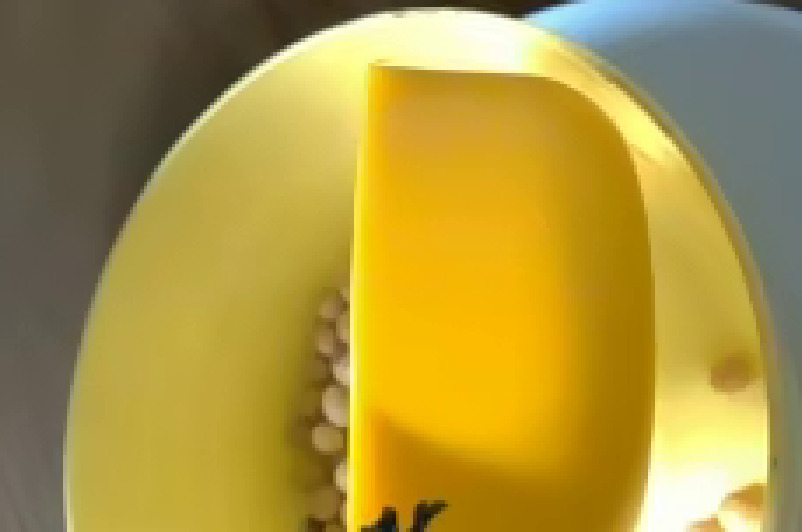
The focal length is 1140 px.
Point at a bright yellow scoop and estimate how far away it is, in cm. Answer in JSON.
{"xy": [499, 281], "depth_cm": 11.6}
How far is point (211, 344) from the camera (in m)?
0.201
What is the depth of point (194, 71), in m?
0.319
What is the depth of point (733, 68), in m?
0.180
